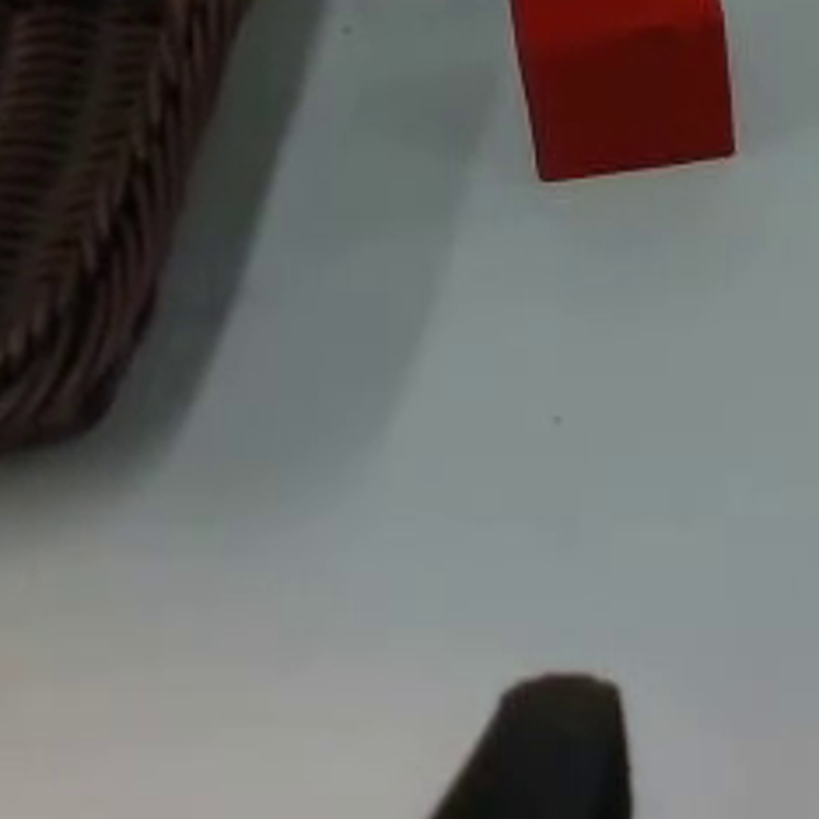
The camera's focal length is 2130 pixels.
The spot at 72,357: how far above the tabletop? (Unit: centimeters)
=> About 5.1 cm
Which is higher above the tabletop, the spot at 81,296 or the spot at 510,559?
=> The spot at 81,296
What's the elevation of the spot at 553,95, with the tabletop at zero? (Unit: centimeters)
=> About 3.3 cm
